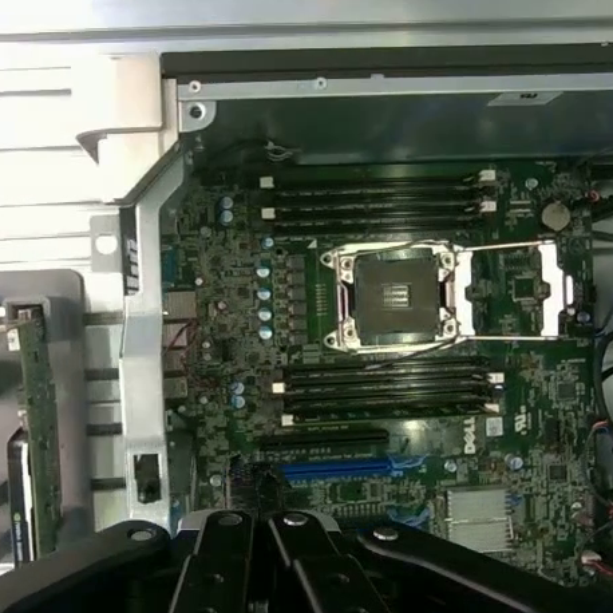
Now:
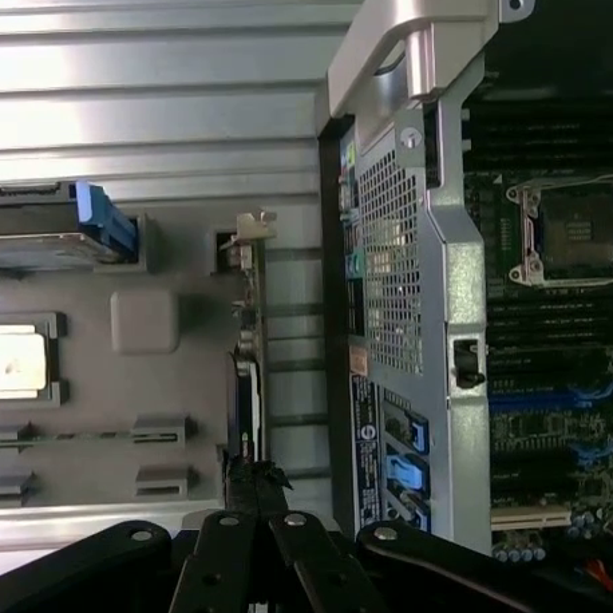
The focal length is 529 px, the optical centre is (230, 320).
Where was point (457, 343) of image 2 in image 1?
[137, 457]
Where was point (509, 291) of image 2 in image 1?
[325, 356]
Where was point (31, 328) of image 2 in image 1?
out of view
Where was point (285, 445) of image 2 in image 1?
[104, 508]
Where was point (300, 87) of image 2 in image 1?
hidden
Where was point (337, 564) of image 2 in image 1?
on the gripper
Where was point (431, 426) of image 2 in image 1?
hidden
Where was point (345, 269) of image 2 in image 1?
hidden
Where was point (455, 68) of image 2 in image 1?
[136, 178]
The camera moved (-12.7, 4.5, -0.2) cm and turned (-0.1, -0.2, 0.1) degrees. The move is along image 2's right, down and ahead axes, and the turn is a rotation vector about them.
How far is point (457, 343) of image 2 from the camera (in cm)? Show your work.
In image 1: (137, 457)
Lens distortion: small
With the camera's turn undone = (137, 457) rotated by (0.1, 0.2, -0.1) degrees = (139, 456)
Disparity in x = 139 - 457 = -318 px
Pixels from centre = 139 - 230 = -91 px
Depth = (focal length * move right - pixels from centre * move ahead) / disparity = (529 * (-12.7) - (-91) * (-0.2)) / (-318) = (-6718.3 - 18.2) / (-318) = -6736.5 / (-318) = 21.2 cm
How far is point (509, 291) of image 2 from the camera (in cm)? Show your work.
In image 1: (325, 356)
Lens distortion: small
With the camera's turn undone = (325, 356) rotated by (0.1, 0.2, -0.1) degrees = (327, 355)
Disparity in x = 327 - 509 = -182 px
Pixels from centre = 327 - 230 = 97 px
Depth = (focal length * move right - pixels from centre * move ahead) / disparity = (529 * (-12.7) - 97 * (-0.2)) / (-182) = (-6718.3 - (-19.4)) / (-182) = -6698.9 / (-182) = 36.8 cm
